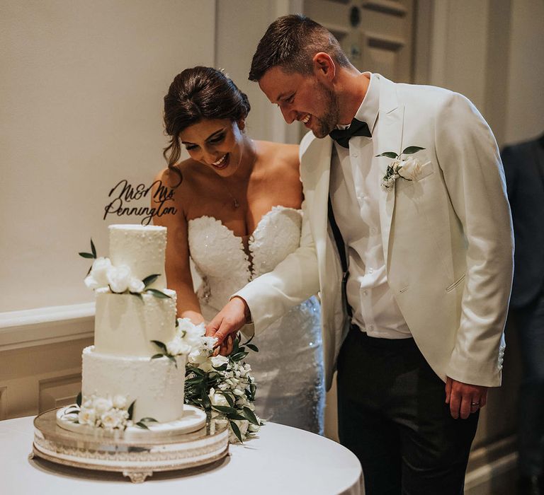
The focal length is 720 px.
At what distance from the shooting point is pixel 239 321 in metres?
2.24

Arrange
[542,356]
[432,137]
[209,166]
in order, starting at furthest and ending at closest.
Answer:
[542,356] → [209,166] → [432,137]

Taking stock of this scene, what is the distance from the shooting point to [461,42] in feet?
13.5

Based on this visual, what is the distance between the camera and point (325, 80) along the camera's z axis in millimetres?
2178

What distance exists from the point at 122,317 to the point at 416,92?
111cm

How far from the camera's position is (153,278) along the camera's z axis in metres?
1.68

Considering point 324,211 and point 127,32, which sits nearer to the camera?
point 324,211

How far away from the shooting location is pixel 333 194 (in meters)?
2.35

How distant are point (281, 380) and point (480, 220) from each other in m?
1.01

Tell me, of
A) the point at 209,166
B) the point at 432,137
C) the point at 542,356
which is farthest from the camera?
the point at 542,356

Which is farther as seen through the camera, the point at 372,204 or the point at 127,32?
the point at 127,32

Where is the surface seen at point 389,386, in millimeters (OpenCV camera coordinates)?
(367, 433, 2229)

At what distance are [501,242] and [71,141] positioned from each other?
157cm

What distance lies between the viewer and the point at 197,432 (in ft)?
5.74

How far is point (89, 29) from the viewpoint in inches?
104

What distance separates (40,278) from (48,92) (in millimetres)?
674

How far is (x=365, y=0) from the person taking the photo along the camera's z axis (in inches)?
155

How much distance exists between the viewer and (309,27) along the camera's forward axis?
2213mm

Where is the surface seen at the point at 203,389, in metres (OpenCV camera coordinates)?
(-0.19, 0.39, 1.97)

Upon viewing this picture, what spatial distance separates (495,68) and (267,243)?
2545 millimetres

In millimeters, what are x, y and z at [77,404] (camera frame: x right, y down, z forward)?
(-481, 390, 1772)

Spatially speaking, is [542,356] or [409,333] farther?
[542,356]

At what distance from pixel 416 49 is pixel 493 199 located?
2.40 metres
